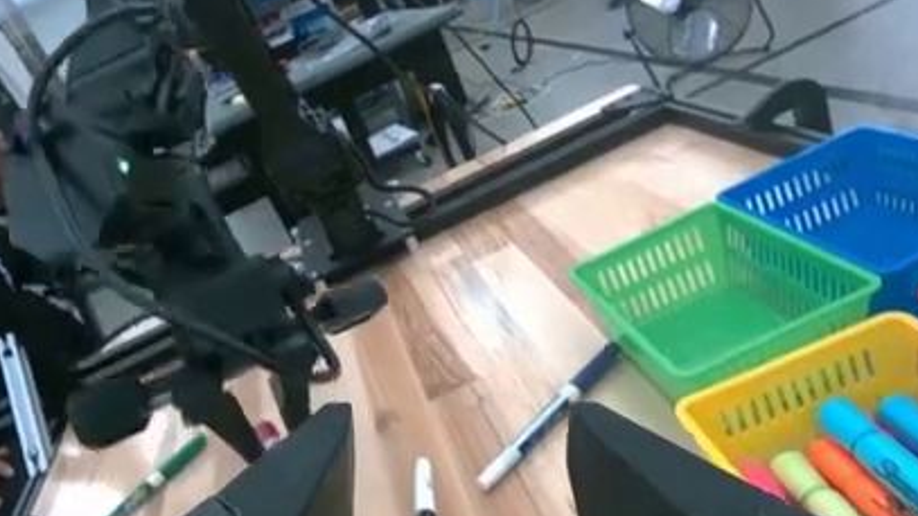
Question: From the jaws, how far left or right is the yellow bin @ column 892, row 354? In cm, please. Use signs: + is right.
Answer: 22.1

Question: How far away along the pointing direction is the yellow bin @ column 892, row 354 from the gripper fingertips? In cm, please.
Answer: 21.0

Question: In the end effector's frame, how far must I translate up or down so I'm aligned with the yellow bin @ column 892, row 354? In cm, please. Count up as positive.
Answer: -8.5

